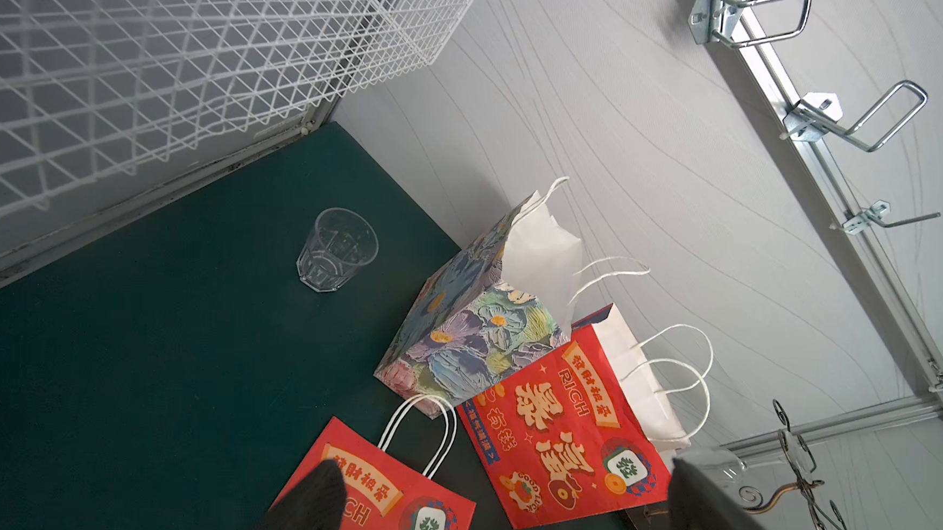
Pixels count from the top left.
(1) What lateral offset do the fingertips have to make up to be aligned with the floral-patterned paper bag at (490, 313)? Roughly is fine.
Solution: left: 14 mm
(2) Forward distance along the gripper's pointing direction, fingertips to the floral-patterned paper bag at (490, 313)? Roughly is fine.
Solution: 266 mm
